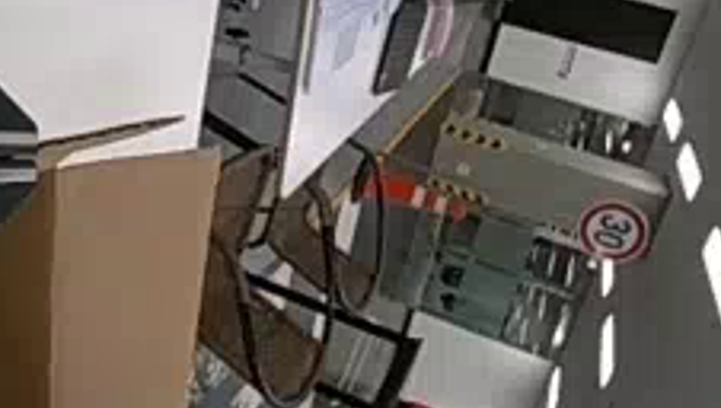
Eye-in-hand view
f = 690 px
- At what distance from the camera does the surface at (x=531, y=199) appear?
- 7.94 metres
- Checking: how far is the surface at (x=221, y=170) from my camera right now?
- 1.64 metres
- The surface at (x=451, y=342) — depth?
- 9.46 metres
